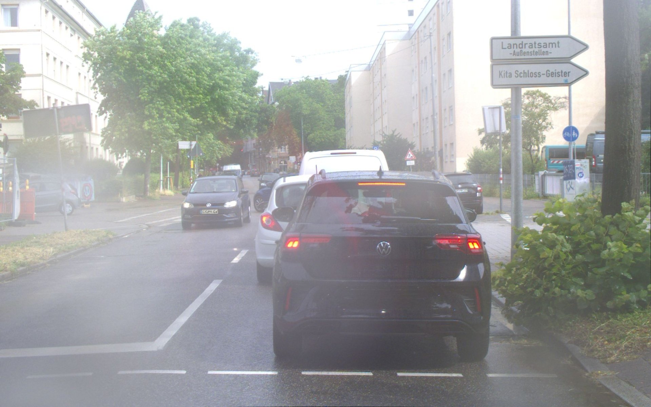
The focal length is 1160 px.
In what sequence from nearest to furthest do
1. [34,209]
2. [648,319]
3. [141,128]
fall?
[648,319]
[34,209]
[141,128]

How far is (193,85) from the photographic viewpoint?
64947mm

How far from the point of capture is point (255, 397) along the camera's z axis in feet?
28.4

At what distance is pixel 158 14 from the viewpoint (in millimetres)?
66232

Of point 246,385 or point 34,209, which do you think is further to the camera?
point 34,209

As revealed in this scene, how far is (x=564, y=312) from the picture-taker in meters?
10.7

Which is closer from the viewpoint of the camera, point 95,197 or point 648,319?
point 648,319

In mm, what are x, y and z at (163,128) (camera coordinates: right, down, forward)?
(-8885, -3913, 64668)

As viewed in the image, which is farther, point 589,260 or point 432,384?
point 589,260

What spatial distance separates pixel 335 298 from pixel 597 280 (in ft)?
9.67

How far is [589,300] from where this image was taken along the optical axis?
1044 centimetres

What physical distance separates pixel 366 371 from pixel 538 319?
2.54 meters

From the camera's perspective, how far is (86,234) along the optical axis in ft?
90.6

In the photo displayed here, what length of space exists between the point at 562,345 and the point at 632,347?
0.89m

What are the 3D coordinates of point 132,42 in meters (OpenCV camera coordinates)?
(-10.77, -8.78, 65.66)

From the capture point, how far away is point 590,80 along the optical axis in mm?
16550

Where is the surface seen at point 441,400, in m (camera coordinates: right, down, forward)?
(0.87, 1.48, 8.61)

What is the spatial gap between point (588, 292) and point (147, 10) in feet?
189

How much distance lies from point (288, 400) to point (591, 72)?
31.1 feet

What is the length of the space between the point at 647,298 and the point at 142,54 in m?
57.1

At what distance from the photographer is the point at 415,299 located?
895cm

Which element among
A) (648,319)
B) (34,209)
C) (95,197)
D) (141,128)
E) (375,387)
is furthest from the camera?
(141,128)

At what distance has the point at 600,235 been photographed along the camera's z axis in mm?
10782
